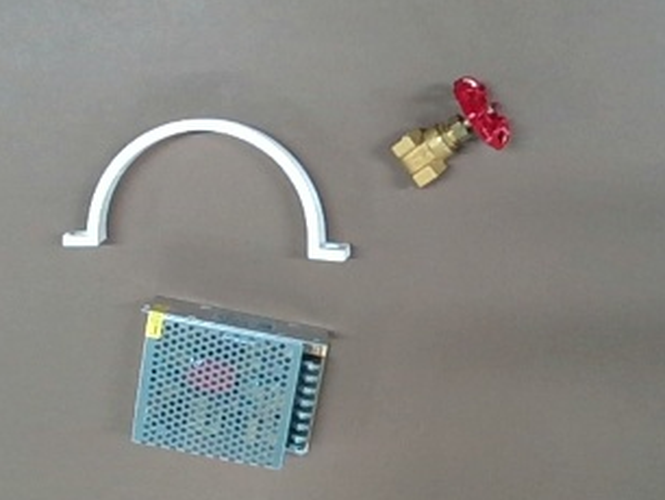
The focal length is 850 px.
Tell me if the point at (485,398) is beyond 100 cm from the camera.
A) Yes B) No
B) No

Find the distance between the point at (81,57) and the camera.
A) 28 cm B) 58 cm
B) 58 cm

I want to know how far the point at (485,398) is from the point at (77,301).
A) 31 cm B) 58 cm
A) 31 cm

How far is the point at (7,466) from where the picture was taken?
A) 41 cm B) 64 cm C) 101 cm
B) 64 cm

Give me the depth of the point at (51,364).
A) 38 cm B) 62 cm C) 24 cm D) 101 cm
B) 62 cm

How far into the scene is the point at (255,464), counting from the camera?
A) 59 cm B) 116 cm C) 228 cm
A) 59 cm

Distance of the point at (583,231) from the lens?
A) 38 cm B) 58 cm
B) 58 cm

